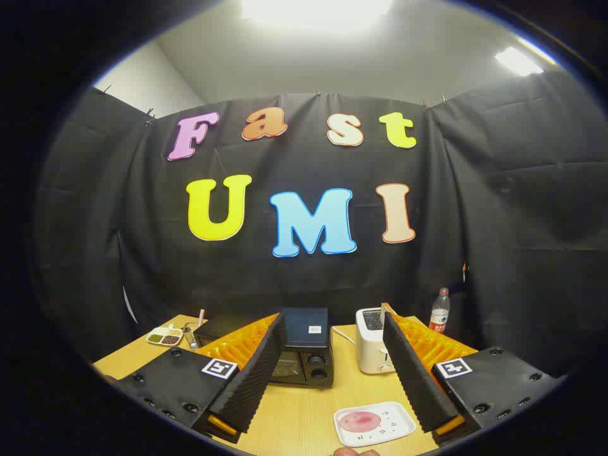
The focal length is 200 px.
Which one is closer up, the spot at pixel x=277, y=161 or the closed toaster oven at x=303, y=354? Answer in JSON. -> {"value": "closed toaster oven at x=303, y=354"}
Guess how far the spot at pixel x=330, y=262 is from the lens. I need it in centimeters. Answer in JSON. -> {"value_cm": 79.2}
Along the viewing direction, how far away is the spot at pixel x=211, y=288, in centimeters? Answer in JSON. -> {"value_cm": 76.9}
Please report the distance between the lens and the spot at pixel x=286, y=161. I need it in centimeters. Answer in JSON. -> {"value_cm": 82.4}
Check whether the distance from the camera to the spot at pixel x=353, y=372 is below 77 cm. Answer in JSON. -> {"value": true}
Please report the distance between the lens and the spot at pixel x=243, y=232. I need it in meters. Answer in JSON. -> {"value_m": 0.793}
